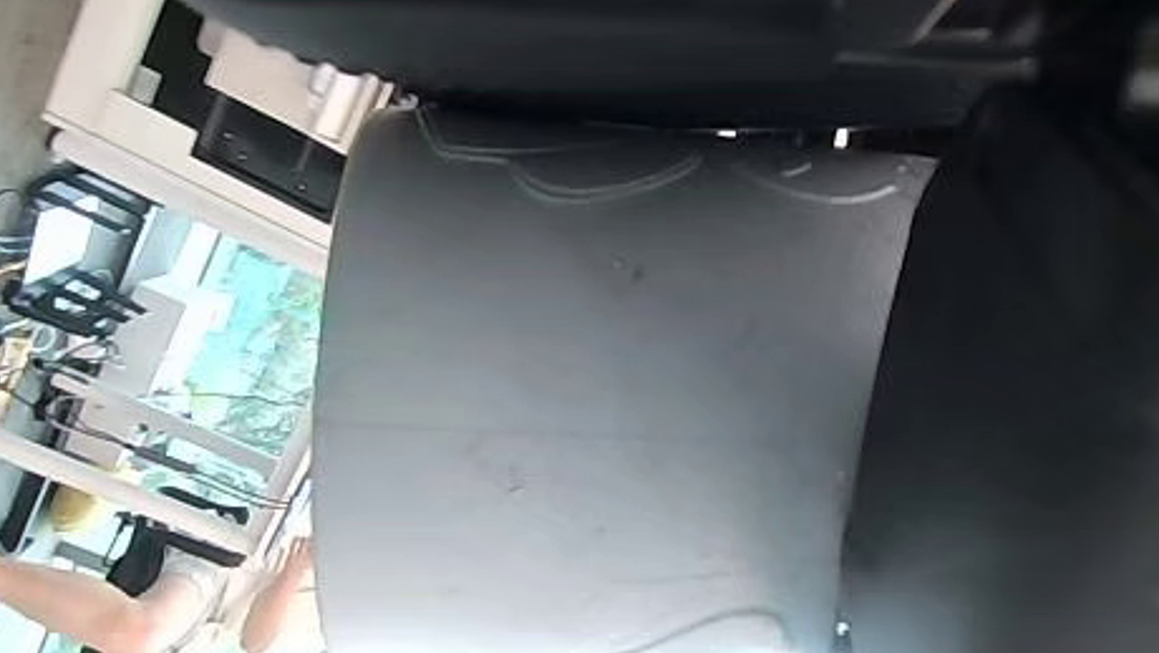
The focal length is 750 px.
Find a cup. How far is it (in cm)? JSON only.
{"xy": [598, 412], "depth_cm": 7.1}
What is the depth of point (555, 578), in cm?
7.6
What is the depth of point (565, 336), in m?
0.071
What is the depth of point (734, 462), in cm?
7.1
